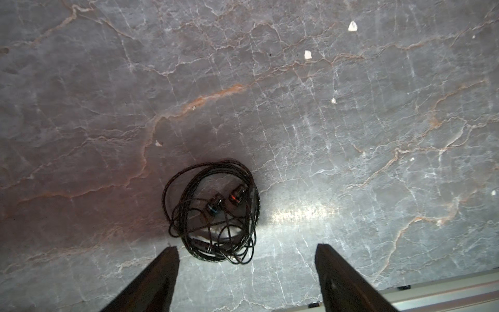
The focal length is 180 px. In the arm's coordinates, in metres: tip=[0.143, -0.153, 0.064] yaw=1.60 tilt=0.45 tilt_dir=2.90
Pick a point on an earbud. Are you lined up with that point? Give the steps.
Earbud: at (238, 193)
Where the gripper would land: (239, 216)
Gap right in the image ≈ -0.001 m
Gap up in the image ≈ 0.018 m
Image right, in the arm's axes = (cos(yaw), sin(yaw)) = (cos(1.60), sin(1.60)) = (-0.029, 1.000)
Image up, in the arm's axes = (-sin(yaw), cos(yaw)) = (-1.000, -0.029)
Move = gap right × image right + gap up × image up = -0.001 × (-0.029, 1.000) + 0.018 × (-1.000, -0.029) = (-0.018, -0.002) m
Target = tip + move = (0.143, -0.153) + (-0.018, -0.002) = (0.125, -0.155) m
Length of the move = √((-0.018)² + (-0.002)²) = 0.018 m
Lined up (within 0.02 m)? 0.018 < 0.02, so yes
